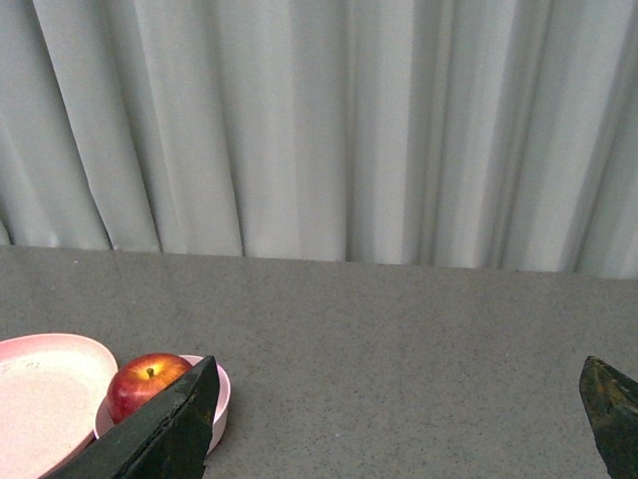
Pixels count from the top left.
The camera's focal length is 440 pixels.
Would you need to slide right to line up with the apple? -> No
